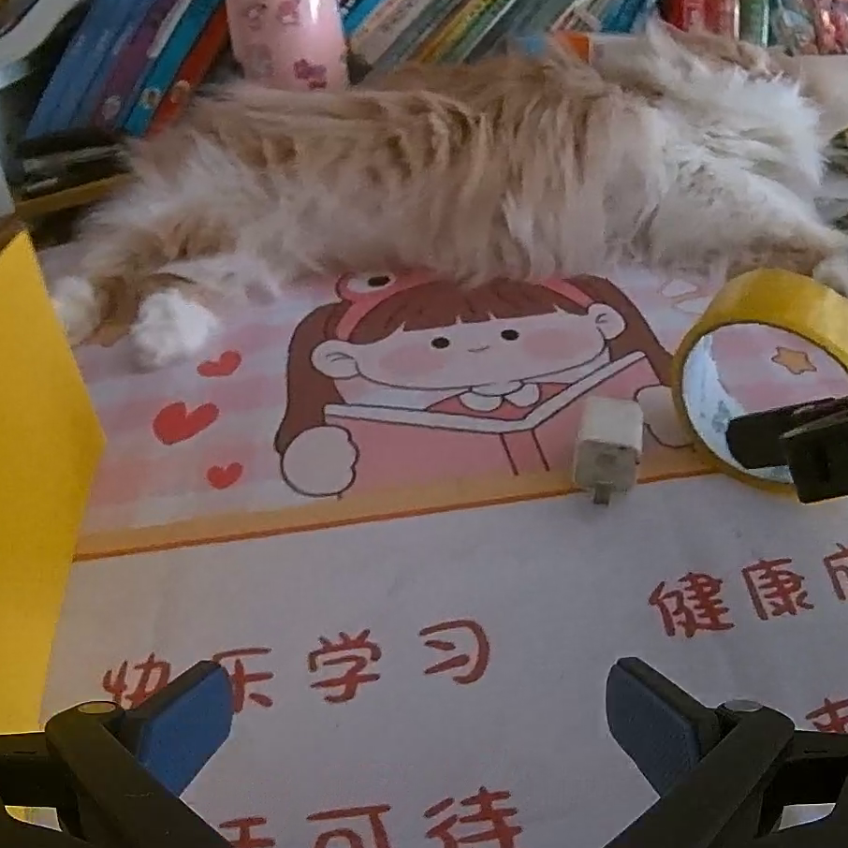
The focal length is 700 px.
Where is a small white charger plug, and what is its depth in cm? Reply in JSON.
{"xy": [609, 441], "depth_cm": 25.8}
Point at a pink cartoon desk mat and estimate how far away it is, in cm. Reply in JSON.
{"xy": [420, 567], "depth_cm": 25.5}
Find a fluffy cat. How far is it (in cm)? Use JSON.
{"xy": [467, 165], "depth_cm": 36.0}
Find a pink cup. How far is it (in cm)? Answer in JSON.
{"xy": [286, 20], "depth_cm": 42.4}
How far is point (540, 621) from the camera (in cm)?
23.4
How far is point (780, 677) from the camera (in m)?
0.210
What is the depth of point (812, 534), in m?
0.251
